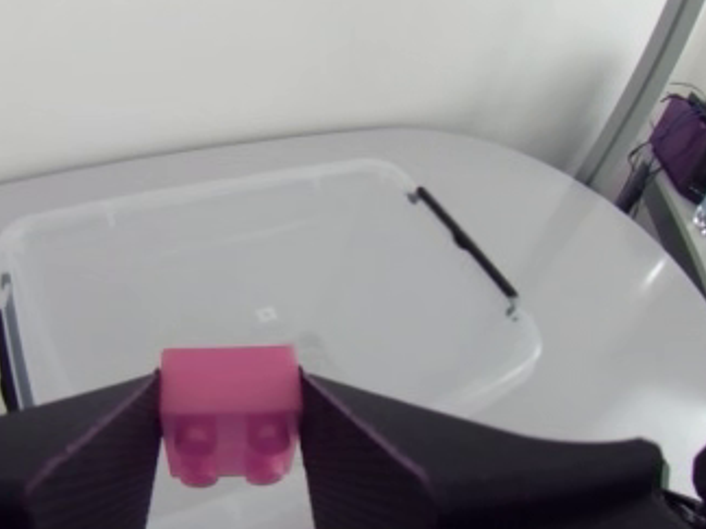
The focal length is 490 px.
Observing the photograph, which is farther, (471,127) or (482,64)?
(471,127)

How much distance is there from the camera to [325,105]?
27.30 inches

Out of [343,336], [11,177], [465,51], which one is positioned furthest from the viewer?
[465,51]

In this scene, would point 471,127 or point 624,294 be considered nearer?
point 624,294

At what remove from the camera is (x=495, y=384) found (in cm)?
26.1

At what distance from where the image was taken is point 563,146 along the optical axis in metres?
1.318

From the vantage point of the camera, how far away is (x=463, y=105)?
89.0cm

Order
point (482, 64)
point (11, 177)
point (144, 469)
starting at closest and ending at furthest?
point (144, 469) → point (11, 177) → point (482, 64)

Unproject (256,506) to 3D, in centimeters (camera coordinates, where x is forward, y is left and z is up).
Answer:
(17.9, 3.4, -9.8)

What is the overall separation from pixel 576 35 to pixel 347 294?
0.920 metres

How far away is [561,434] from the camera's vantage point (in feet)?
1.560

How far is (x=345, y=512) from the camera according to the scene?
0.239 ft

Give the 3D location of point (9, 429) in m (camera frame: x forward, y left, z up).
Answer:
(0.051, 0.044, -0.023)

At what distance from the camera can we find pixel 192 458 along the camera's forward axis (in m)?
0.098

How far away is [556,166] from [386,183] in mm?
1202

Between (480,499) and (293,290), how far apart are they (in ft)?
1.204

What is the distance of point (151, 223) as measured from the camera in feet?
0.892

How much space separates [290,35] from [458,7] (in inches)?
11.99

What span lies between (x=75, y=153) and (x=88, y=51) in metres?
0.135

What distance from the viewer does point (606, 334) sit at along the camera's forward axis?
0.615 meters

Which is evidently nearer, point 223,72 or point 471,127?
point 223,72

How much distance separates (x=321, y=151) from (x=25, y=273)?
19.80 inches

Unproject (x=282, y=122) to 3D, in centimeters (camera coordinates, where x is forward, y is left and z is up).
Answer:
(67.0, 9.5, 19.9)
